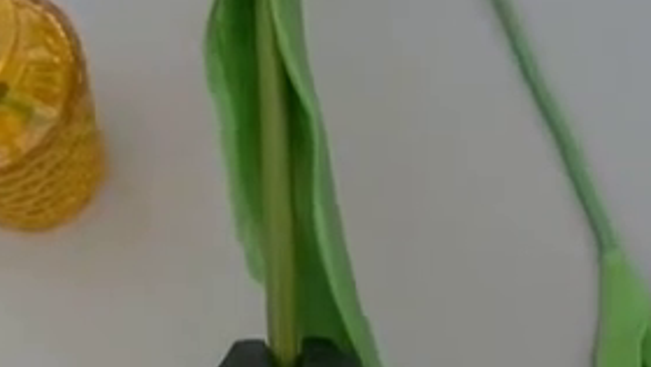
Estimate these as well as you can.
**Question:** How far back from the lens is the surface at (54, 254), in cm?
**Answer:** 29.1 cm

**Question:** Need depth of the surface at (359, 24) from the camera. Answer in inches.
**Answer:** 13.5 in

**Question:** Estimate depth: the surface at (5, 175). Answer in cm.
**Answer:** 23.0 cm

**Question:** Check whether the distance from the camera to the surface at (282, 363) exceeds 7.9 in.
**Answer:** no

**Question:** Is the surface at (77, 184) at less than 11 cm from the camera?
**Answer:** no

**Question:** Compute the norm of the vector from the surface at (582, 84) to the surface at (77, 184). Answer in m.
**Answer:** 0.213 m

